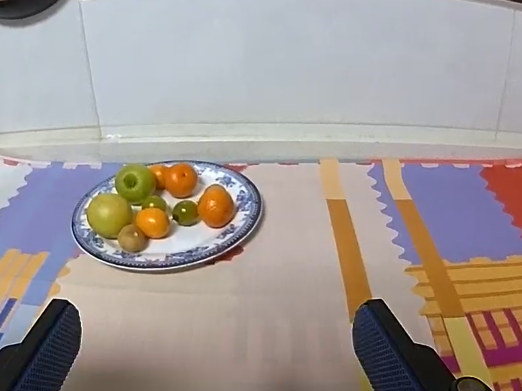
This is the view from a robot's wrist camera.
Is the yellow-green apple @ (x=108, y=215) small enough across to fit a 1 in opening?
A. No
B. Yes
A
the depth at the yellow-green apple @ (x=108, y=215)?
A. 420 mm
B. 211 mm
A
